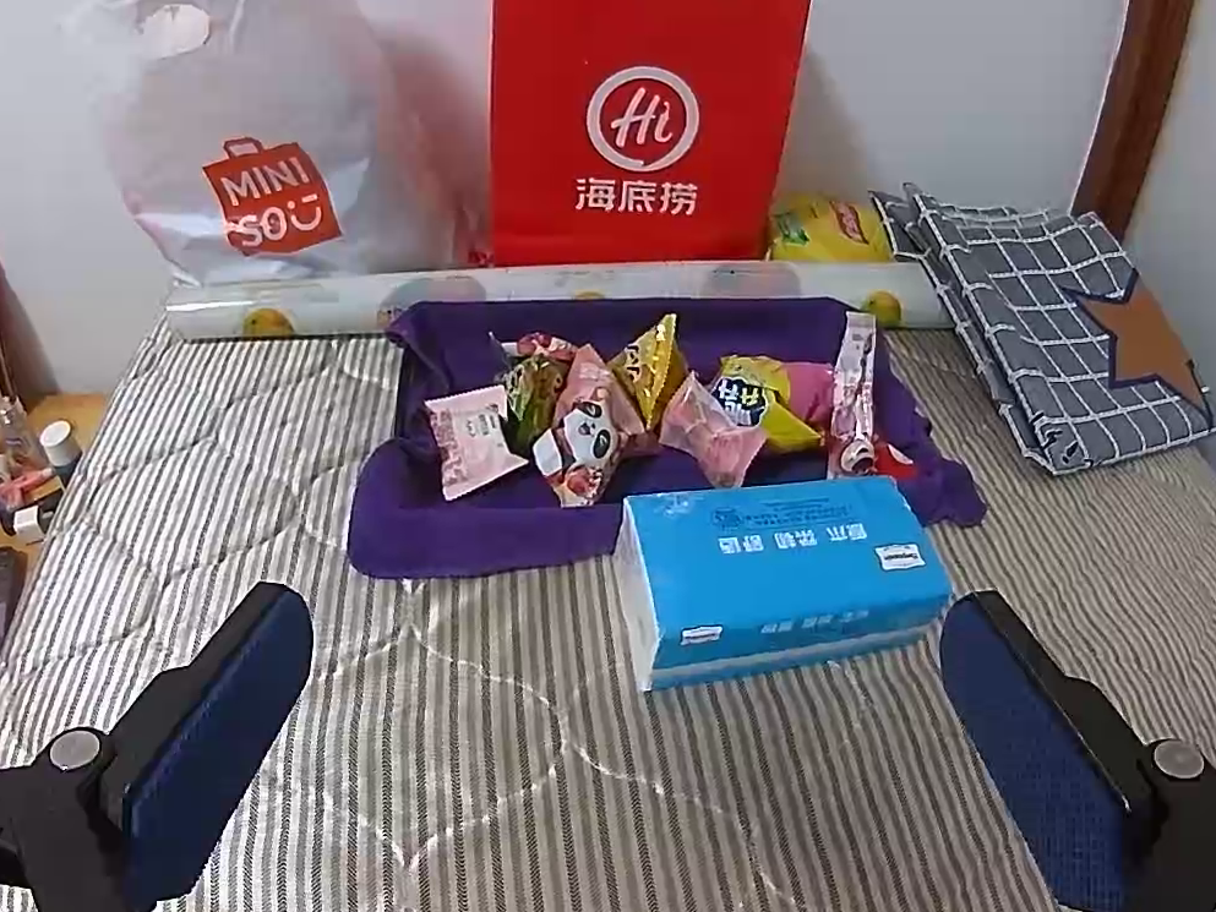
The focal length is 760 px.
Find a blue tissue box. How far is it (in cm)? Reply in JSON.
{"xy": [772, 574], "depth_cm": 34.5}
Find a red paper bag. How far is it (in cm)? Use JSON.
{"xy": [643, 77], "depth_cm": 52.5}
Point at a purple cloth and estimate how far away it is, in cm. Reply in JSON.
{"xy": [404, 530], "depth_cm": 38.1}
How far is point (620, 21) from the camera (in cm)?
49.6
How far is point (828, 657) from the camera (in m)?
0.369
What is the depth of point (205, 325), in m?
0.519
